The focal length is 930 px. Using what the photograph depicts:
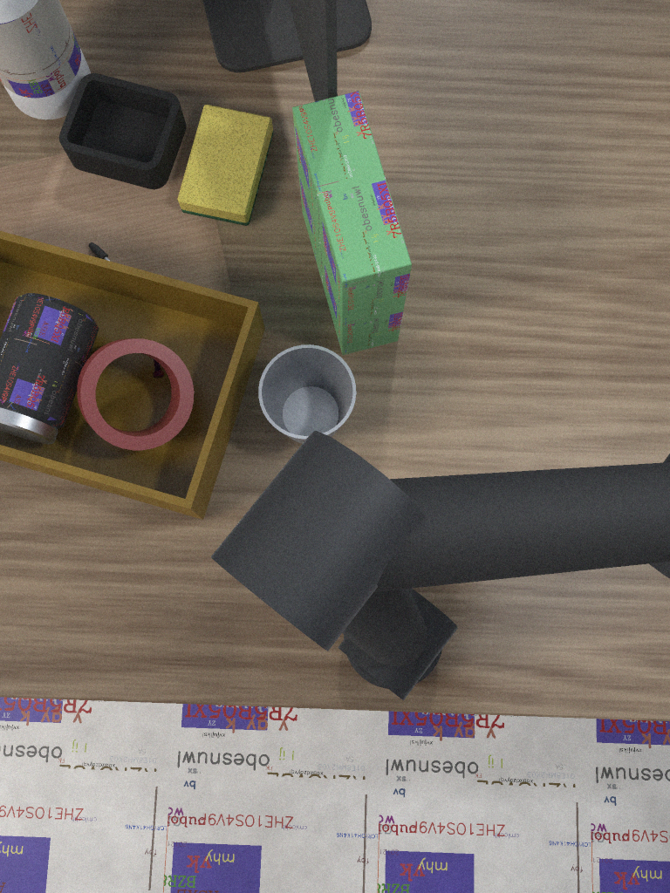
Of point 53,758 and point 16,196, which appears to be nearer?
point 16,196

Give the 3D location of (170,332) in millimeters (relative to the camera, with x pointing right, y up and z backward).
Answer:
(-164, 113, -922)

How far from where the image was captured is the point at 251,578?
39.0 cm

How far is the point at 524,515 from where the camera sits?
0.433 m

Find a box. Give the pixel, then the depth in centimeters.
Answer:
(351,221), 74.0 centimeters

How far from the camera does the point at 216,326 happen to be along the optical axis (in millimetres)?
923

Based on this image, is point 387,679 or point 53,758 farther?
point 53,758

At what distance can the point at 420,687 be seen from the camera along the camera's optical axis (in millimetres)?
854

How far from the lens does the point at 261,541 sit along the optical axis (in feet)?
1.302

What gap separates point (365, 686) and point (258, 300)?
39.2 cm

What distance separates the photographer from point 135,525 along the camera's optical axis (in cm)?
88.7

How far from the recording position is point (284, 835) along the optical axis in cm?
144.8

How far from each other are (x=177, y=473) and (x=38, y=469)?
0.424 ft

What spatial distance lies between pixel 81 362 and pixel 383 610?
481mm

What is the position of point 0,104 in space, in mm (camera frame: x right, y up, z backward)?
(-354, 362, -979)

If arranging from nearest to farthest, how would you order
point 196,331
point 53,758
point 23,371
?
point 23,371, point 196,331, point 53,758

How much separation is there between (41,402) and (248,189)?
0.295m

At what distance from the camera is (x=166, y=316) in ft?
3.036

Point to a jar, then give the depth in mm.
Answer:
[42, 364], 837 mm
